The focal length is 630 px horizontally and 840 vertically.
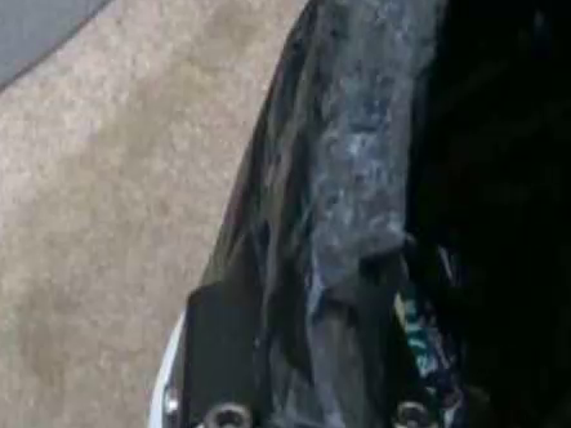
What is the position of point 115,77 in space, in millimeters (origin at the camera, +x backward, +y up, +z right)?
(-555, 91, -153)

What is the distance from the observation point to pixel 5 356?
40.5cm

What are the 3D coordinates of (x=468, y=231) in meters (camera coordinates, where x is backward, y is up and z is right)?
(-0.257, -0.006, 0.072)

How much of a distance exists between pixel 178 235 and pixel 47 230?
100 mm

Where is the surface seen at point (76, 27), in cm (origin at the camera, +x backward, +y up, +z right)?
(-56.3, 12.7, -19.0)

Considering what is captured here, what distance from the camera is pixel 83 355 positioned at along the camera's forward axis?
0.419 m

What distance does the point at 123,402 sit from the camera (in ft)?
1.341

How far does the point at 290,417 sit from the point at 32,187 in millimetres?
435

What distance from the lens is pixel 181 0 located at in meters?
0.625

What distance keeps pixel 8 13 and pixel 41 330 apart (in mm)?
197

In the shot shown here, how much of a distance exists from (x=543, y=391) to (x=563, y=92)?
3.42 inches

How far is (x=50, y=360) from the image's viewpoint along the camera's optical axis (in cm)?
41.1

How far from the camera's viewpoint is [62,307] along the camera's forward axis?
43.3 cm

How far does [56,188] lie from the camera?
48.2 centimetres

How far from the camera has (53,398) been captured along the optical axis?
39.8 cm

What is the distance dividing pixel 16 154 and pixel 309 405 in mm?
458

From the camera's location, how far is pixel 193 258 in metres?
0.481
